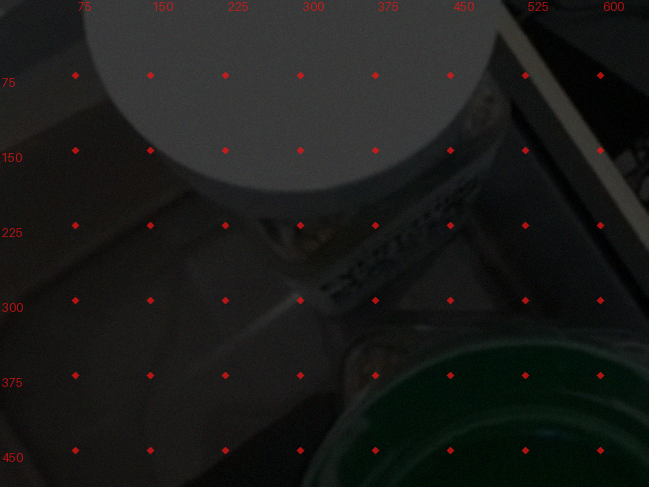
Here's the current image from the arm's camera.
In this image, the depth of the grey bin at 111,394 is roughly 0.21m.
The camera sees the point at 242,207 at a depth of 0.09m.
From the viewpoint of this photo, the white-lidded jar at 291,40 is 0.08m away.
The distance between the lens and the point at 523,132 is 0.18m.
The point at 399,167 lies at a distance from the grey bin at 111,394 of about 0.16m.
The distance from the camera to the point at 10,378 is 0.21m.
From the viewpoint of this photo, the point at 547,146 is 0.17m away.
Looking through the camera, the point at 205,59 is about 0.08m away.
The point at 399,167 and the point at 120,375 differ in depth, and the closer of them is the point at 399,167.
